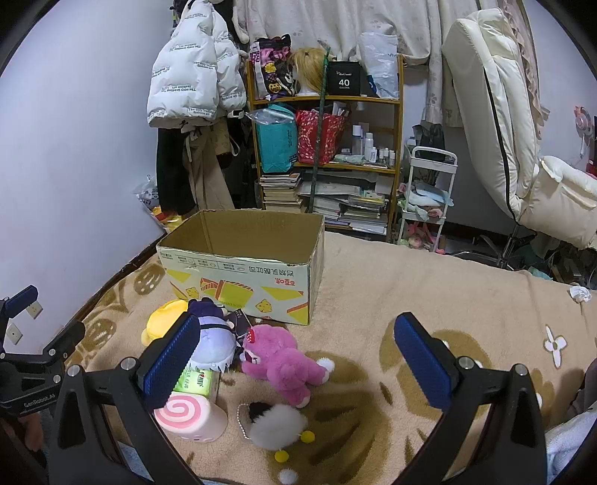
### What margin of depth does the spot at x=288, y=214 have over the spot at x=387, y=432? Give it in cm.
20.2cm

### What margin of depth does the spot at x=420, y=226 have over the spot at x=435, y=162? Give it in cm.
45.3cm

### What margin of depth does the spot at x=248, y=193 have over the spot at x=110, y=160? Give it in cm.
44.8cm

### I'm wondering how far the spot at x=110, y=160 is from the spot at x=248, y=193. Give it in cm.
81.3cm

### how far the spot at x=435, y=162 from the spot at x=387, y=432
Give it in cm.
84.9cm

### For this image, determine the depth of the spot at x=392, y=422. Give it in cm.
19.9cm

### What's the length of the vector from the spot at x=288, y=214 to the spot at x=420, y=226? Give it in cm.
104.4cm

